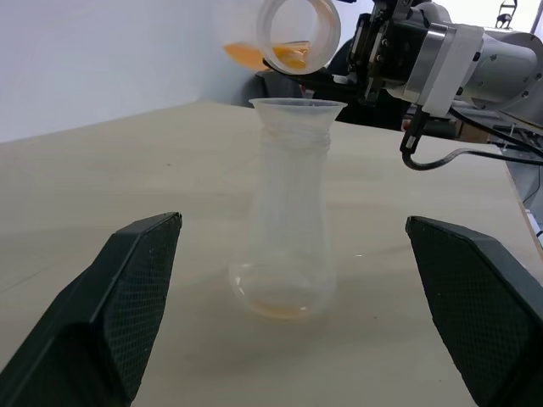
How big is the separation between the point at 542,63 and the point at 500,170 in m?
0.418

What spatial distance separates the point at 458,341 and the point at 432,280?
17mm

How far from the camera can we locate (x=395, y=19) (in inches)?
9.03

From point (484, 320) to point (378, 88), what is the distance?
21.7 centimetres

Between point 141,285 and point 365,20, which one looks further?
point 365,20

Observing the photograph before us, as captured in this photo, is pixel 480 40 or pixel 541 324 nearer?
pixel 541 324

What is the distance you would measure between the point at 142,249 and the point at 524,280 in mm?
78

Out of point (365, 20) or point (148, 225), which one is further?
point (365, 20)

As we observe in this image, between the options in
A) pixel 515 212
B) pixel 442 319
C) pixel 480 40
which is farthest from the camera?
pixel 515 212

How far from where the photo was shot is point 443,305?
81 mm

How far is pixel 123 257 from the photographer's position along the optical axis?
0.220 ft

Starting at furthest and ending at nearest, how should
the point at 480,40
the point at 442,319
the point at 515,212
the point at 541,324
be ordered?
the point at 515,212
the point at 480,40
the point at 442,319
the point at 541,324

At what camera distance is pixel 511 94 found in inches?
10.15

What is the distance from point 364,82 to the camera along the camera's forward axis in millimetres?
259

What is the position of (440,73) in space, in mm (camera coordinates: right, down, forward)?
(119, -93, 233)

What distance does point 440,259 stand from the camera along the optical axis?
0.084 m

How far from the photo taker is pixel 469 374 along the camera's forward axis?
0.072 m

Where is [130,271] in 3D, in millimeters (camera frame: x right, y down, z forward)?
(-28, 13, 67)

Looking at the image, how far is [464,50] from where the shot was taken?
22.6 cm

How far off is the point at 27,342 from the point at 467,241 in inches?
3.48

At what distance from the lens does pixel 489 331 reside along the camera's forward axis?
6.6cm

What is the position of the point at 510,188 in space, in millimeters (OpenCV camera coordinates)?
(394, -26, 545)

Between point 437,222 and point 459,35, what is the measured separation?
19.6 cm
